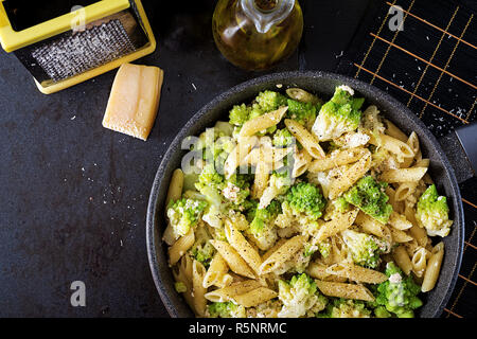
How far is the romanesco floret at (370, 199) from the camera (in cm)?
48.9
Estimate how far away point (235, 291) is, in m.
0.500
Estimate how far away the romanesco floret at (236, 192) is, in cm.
50.6
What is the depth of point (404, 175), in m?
0.503
